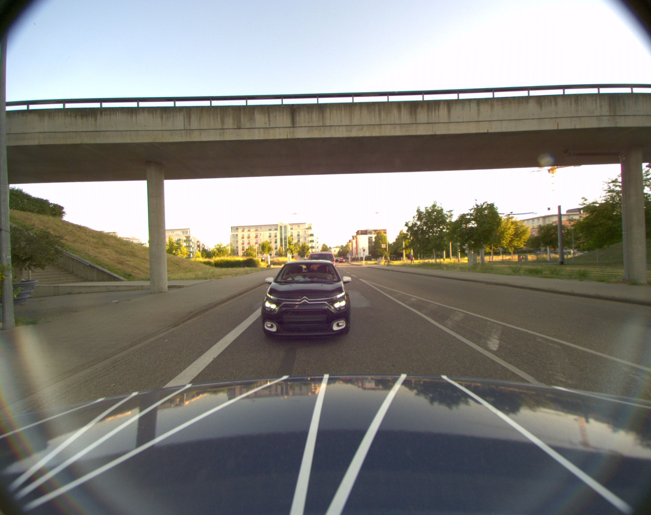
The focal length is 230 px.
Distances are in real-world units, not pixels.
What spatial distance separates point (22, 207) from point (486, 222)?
3678 centimetres

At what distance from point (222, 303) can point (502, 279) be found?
15.4 m

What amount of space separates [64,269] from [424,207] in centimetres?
3301

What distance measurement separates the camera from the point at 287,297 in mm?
4229

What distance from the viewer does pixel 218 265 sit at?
119ft

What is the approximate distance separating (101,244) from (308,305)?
2431cm

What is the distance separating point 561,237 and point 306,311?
104 ft

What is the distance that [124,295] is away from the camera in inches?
413

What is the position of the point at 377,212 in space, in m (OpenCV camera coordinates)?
(8.10, -7.51, 36.54)

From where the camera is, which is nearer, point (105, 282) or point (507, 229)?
point (105, 282)

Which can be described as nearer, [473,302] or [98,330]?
[98,330]

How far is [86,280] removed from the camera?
14.4 meters

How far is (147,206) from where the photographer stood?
951 centimetres

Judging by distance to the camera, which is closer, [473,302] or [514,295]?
[473,302]

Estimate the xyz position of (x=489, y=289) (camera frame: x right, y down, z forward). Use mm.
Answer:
(7752, 1412, 10891)

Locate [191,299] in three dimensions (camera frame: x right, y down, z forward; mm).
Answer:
(-5150, 1495, 8683)

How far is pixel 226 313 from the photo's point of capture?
271 inches

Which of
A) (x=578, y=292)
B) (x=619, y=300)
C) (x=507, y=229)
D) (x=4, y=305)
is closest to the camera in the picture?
(x=4, y=305)

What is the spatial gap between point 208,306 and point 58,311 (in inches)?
187

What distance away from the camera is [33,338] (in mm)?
4780

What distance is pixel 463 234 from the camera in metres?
20.2

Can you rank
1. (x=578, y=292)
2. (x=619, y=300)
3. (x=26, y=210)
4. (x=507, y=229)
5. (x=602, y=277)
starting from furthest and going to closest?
(x=507, y=229), (x=26, y=210), (x=602, y=277), (x=578, y=292), (x=619, y=300)

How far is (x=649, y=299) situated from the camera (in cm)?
746
